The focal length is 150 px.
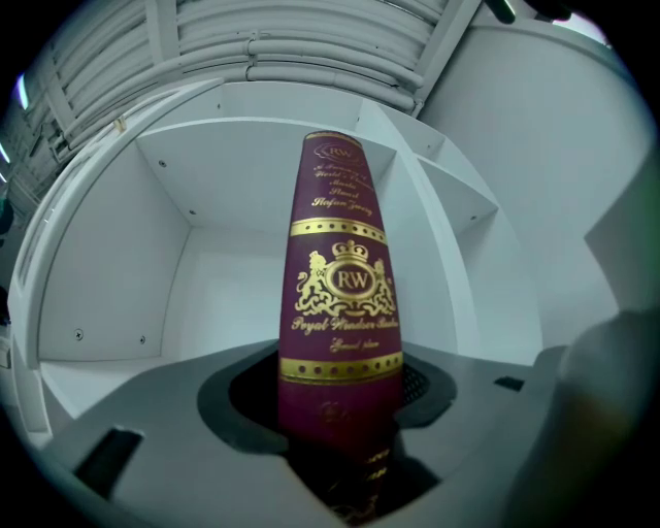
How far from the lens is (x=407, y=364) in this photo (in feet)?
0.209

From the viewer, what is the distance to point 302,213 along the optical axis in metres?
0.081

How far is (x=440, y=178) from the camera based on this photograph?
19.8 centimetres

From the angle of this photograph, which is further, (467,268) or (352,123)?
(352,123)

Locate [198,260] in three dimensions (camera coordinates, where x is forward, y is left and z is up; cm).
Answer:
(28.2, 28.9, 0.7)

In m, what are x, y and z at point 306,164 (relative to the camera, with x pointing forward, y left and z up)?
(0.095, 0.016, 0.068)

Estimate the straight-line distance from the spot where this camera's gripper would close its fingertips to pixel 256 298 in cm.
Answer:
23.6

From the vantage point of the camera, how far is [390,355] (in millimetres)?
62

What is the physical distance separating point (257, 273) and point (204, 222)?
0.583 ft

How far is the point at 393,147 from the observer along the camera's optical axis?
169 mm

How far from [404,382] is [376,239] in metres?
0.078

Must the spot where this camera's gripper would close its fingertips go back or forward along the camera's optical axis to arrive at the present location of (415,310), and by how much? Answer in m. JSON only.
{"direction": "forward", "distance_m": 0.021}

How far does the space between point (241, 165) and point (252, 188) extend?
44 mm

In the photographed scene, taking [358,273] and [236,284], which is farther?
[236,284]

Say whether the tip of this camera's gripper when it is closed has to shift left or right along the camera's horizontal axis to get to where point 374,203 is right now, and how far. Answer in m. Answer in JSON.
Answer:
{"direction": "right", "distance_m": 0.020}

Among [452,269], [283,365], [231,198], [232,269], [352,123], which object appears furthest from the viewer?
[352,123]

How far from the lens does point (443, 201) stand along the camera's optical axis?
0.240 metres

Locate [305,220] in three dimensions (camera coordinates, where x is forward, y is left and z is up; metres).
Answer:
(0.078, 0.013, 0.023)

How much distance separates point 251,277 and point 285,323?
0.895ft

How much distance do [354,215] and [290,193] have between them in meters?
0.201

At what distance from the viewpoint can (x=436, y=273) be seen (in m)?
0.112

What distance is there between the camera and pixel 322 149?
0.319 ft

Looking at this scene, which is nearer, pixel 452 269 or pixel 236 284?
pixel 452 269

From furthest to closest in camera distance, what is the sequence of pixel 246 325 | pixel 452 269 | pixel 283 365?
pixel 246 325 > pixel 452 269 > pixel 283 365

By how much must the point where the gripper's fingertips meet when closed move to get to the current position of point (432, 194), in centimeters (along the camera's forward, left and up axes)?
(3.3, -10.3, 12.9)

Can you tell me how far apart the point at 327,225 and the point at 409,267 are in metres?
0.109

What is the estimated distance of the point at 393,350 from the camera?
63 millimetres
